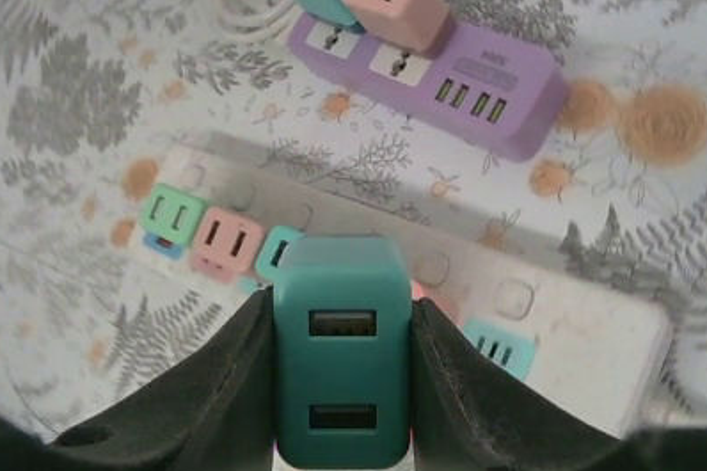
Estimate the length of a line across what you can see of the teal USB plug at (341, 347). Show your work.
Actual size ≈ 4.6 cm
Edges: (341, 237), (341, 468)
Apparent size = 468 - 237 = 231 px
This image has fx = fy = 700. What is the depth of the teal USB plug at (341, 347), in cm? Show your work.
Distance = focal length * actual size / apparent size = 700 * 4.6 / 231 = 13.9 cm
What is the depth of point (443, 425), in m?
0.080
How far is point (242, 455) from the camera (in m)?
0.079
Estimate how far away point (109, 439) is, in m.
0.073
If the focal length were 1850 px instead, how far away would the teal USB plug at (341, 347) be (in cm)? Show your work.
Distance = focal length * actual size / apparent size = 1850 * 4.6 / 231 = 36.8 cm
